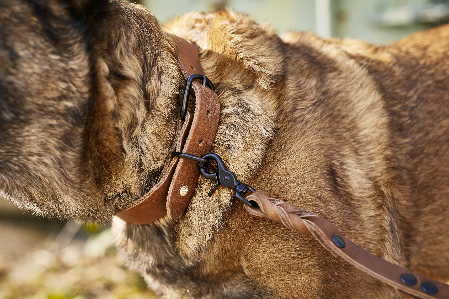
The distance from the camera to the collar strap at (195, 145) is 15.6 inches.
